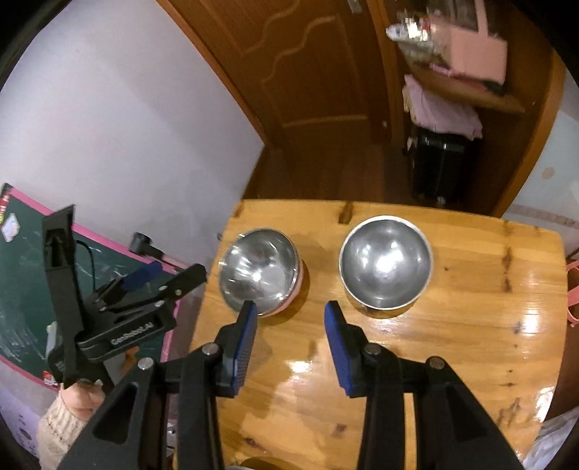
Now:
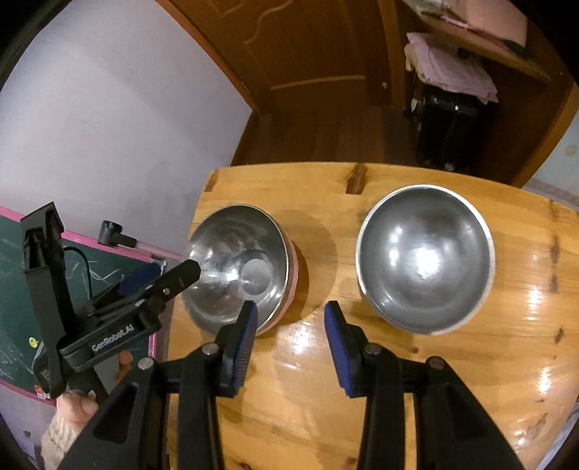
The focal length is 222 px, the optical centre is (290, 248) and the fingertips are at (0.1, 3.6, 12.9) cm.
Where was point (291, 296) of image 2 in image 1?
[295, 293]
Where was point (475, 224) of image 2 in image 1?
[421, 242]
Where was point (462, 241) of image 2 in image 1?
[412, 254]
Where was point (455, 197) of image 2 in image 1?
[406, 225]
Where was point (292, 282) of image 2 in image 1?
[297, 284]
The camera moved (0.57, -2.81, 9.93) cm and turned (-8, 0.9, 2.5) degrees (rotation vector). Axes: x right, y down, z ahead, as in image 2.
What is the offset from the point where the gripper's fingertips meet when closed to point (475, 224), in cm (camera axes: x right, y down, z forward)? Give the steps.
Same point in image 1: (421, 242)
Lens distortion: too large to triangulate
Estimated depth ≈ 12.3 cm
Right of the camera ≈ 13.9 cm
Down from the camera ≈ -1.8 cm
Offset = (right, down, depth) - fingertips = (13.9, -1.8, 12.3) - (0.1, 3.6, 12.9) = (13.8, -5.4, -0.6) cm
If I closed now, would that point be between the fingertips? no
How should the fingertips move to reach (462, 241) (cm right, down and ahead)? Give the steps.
Same point in image 1: (412, 254)
Lens distortion: too large to triangulate
Estimated depth ≈ 13.4 cm
Right of the camera ≈ 13.3 cm
Down from the camera ≈ -0.5 cm
Offset = (right, down, depth) - fingertips = (13.3, -0.5, 13.4) - (0.1, 3.6, 12.9) = (13.2, -4.1, 0.5) cm
If I closed now, would that point be between the fingertips? no
